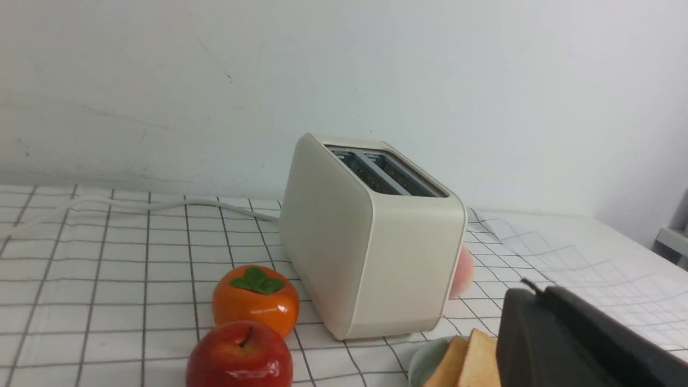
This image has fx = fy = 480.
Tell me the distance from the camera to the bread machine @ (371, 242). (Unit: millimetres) 435 mm
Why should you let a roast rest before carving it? Resting lets the meat hold on to more of its juices when it's cut.
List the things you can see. A toaster, a red apple, an orange fruit with a green top, bread slices in a dish, a white cord, part of a pinkish round object and my gripper.
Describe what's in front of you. I see a white surface marked with a grid of dark lines, with a cream toaster standing near the middle. Some round produce sits beside it, and slices of bread rest in a dish close to my dark gripper. A plain pale wall is in the background.
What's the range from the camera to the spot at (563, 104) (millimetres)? 967 mm
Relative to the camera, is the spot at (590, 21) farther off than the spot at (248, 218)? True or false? true
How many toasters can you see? I can see one toaster.
